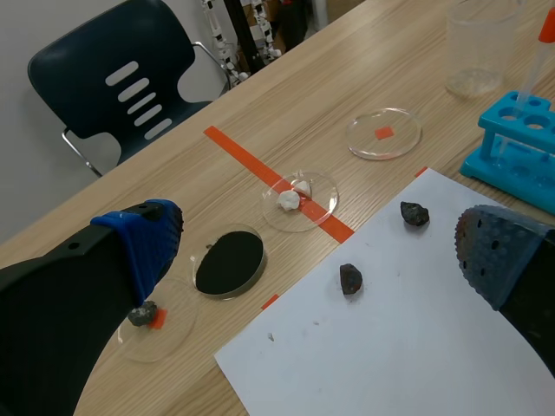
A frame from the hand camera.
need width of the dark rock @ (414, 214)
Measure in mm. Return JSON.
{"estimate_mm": 26}

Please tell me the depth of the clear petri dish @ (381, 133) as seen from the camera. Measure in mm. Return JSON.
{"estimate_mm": 431}

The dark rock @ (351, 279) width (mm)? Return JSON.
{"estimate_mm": 19}

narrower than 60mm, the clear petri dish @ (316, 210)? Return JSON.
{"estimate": false}

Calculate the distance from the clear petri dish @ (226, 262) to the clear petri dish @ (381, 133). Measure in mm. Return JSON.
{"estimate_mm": 249}

